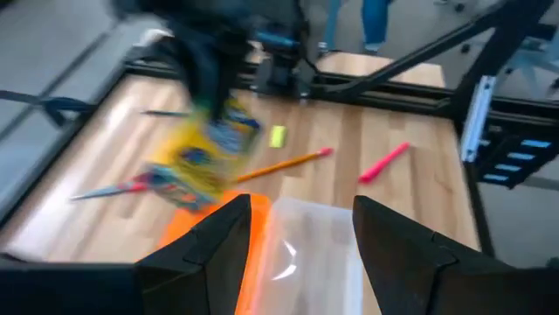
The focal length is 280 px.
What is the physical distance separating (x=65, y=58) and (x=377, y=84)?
2.511m

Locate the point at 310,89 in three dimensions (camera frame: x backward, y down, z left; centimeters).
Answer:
(-60.4, -15.0, -6.2)

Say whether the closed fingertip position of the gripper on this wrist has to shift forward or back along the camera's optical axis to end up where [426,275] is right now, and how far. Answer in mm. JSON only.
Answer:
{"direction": "back", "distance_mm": 47}

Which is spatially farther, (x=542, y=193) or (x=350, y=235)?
(x=542, y=193)

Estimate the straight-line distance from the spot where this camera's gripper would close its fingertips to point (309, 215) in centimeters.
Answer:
35.2

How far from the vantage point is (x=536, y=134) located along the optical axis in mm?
571

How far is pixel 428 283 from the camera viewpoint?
6.2 cm

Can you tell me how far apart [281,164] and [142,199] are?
24.2cm

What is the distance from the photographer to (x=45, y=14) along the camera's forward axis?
251.7cm

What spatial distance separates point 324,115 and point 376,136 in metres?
0.114

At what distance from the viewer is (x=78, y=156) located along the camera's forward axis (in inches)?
20.43

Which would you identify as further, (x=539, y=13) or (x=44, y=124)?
(x=44, y=124)

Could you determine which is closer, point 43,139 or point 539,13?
point 539,13

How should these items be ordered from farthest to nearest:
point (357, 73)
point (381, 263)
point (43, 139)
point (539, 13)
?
point (43, 139), point (357, 73), point (539, 13), point (381, 263)

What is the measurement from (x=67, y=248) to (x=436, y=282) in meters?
0.517

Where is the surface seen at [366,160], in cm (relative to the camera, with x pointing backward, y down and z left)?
(-52.4, 0.1, -15.8)

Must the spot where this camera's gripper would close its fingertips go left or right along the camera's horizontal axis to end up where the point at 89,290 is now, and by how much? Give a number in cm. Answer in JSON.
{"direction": "left", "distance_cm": 3.4}

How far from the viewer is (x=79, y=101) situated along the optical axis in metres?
0.553

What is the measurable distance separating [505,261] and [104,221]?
1.581 meters

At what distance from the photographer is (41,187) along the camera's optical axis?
479mm

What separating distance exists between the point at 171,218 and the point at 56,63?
2393 millimetres

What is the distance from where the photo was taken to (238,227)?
0.081 meters

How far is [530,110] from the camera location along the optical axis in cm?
58.3

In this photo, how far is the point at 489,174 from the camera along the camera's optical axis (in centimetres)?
67.7

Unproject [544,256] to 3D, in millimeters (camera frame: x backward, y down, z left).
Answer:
(-1282, 442, -1204)

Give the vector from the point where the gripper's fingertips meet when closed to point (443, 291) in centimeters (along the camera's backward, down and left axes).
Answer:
(5.3, 0.8, -2.3)

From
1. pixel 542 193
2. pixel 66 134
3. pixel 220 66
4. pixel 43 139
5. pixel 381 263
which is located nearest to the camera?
pixel 381 263
